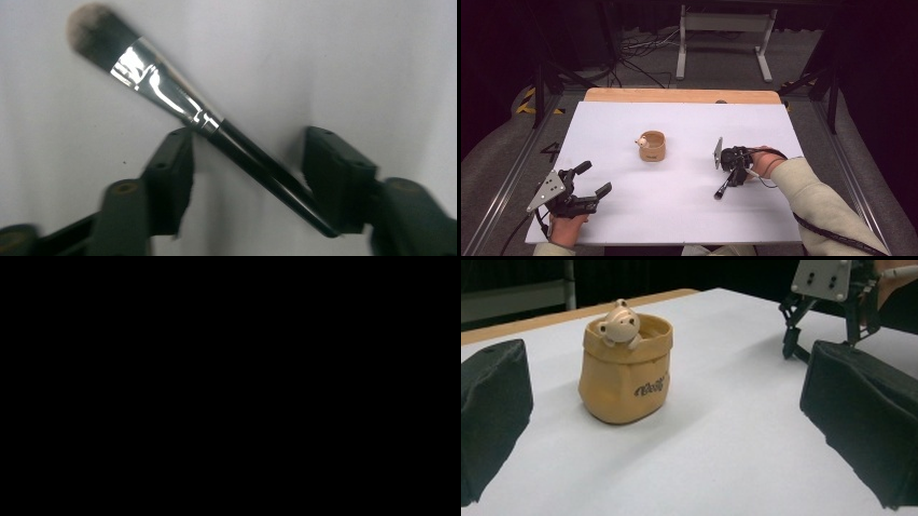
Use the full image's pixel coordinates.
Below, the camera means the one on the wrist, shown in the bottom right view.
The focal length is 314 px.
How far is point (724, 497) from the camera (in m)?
0.211
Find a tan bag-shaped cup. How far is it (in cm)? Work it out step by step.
Position in the image: (625, 373)
Edges: (582, 358), (668, 367)
Size in the image = √((668 - 582)² + (367 - 358)²) = 86 px
Real size ≈ 7.5 cm
Distance = focal length · real size / size in the image = 314 · 7.5 / 86 = 27.4 cm
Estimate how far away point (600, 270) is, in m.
2.603
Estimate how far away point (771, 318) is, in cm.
58.5
